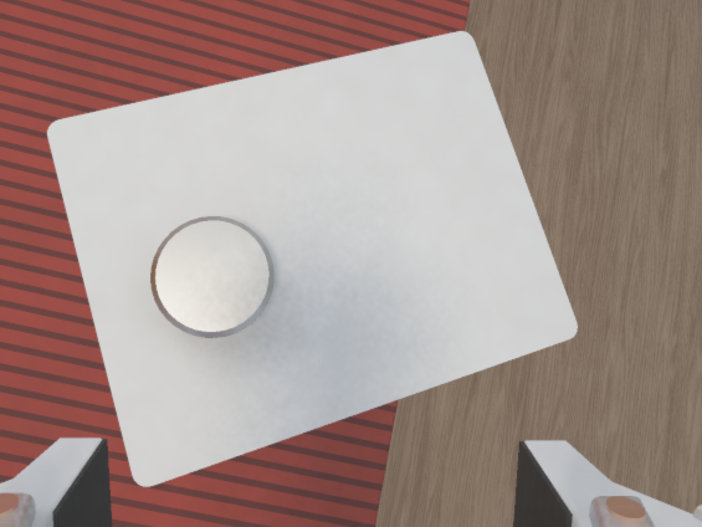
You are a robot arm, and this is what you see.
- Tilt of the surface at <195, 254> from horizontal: 0 deg
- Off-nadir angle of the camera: 14 deg
